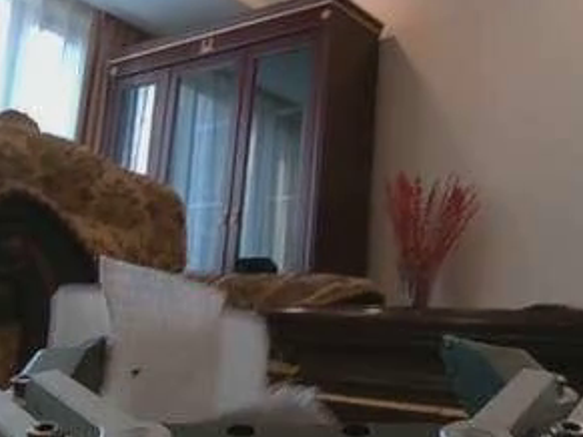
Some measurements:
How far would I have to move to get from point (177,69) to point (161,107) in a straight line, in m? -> 0.221 metres.
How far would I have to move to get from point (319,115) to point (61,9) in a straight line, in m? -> 1.827 metres.
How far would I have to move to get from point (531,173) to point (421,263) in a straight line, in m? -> 0.574 metres.
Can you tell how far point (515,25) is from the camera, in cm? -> 341.5 centimetres.
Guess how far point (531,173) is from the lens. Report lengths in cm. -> 323.0 centimetres.
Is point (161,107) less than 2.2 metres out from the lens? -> No.
